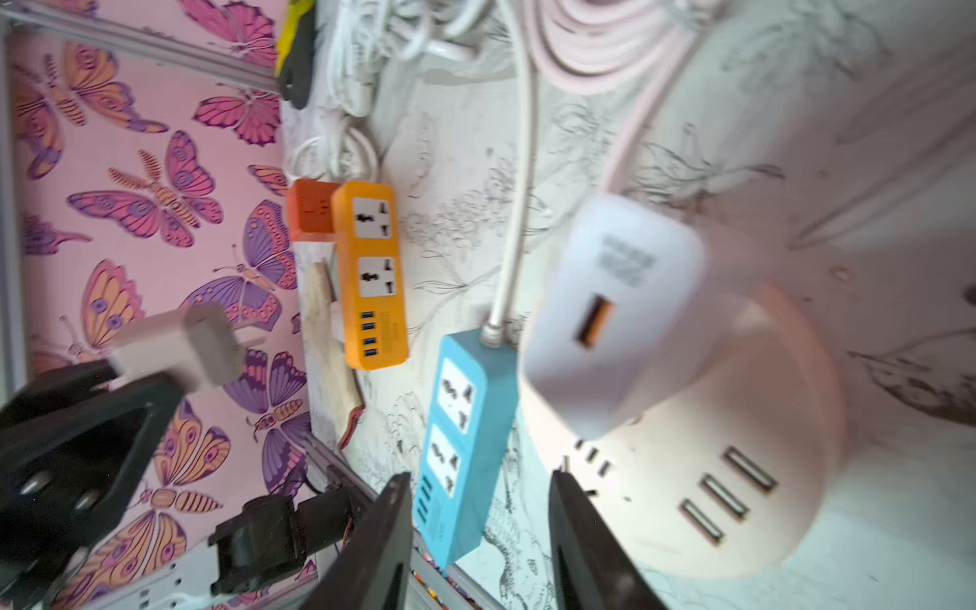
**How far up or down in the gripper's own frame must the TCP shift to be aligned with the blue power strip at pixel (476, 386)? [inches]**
down by 2 in

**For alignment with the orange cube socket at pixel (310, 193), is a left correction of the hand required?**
yes

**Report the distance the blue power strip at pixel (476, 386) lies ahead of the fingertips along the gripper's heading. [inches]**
4 in

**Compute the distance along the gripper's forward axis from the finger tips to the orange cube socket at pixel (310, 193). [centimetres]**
35 cm

